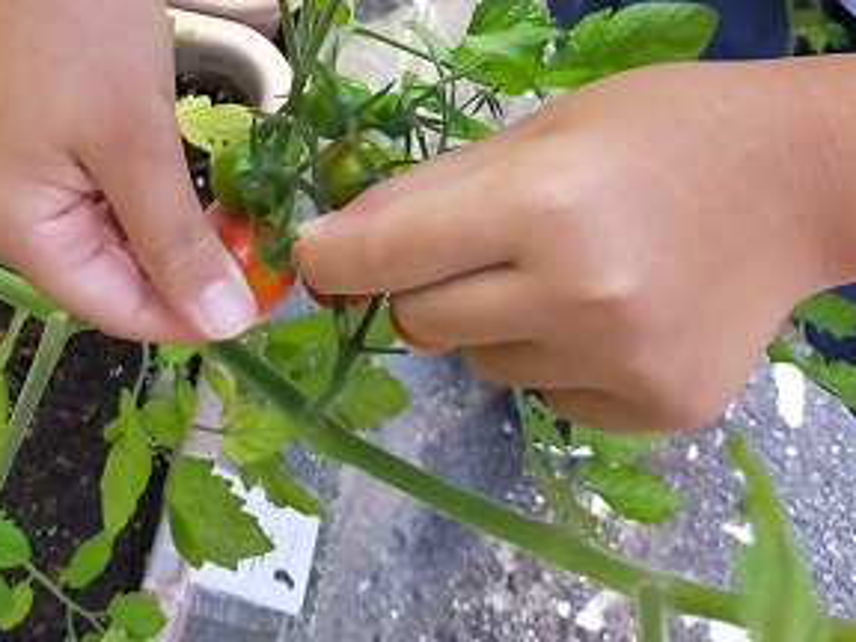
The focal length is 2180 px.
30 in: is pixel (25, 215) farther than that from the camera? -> no
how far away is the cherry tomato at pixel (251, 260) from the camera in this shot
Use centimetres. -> around 45.2 cm
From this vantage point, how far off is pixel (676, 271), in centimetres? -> around 39.5 cm
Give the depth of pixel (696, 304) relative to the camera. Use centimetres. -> around 39.9 cm
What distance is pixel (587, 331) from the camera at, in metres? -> around 0.396 m
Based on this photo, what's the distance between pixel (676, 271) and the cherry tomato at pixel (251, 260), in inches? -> around 3.9 in
